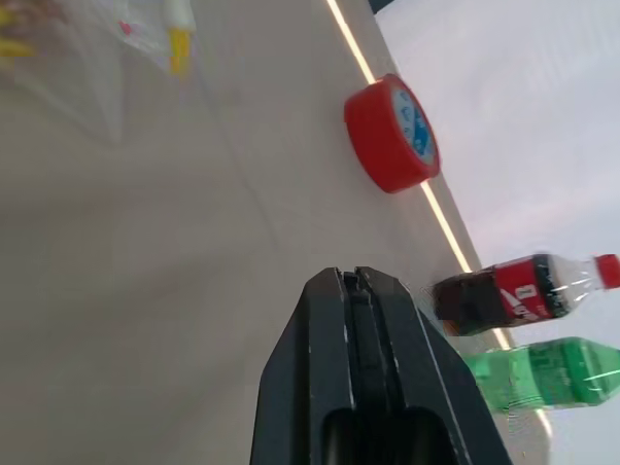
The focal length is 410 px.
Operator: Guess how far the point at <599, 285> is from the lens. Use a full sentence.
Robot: The distance between the camera and the point at <599, 285> comes out to 33.3cm.
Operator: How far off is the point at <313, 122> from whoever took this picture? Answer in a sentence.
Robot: From the viewpoint of this photo, the point at <313, 122> is 33.9cm away.
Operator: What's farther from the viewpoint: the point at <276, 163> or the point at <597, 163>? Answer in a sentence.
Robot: Of the point at <276, 163> and the point at <597, 163>, the more distant from the viewpoint is the point at <597, 163>.
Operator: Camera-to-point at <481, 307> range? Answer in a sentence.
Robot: The point at <481, 307> has a depth from the camera of 37.0cm.
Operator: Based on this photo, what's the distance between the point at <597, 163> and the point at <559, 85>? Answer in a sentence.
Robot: Going straight from the point at <597, 163> to the point at <559, 85> covers 13.5cm.
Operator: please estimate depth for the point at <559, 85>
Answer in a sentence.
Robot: The estimated depth of the point at <559, 85> from the camera is 64.1cm.
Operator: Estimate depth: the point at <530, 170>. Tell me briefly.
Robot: From the lens, the point at <530, 170> is about 68.3cm away.
